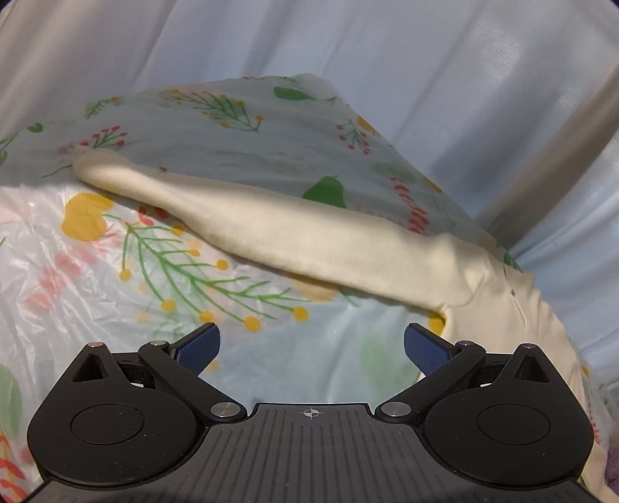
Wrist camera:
(1) In this picture, how far from the camera is point (x=358, y=150)?
Solution: Roughly 445 mm.
(2) How do point (x=453, y=98) and point (x=464, y=174) compare, which is closer to the camera?
Solution: Point (x=453, y=98).
(3) I'm wondering how far point (x=354, y=293) is from point (x=358, y=150).
Solution: Roughly 269 mm.
(4) How far back from the lens is point (x=88, y=137)?
Solution: Roughly 244 mm.
(5) distance from camera to point (x=281, y=24)?
Solution: Roughly 483 mm.
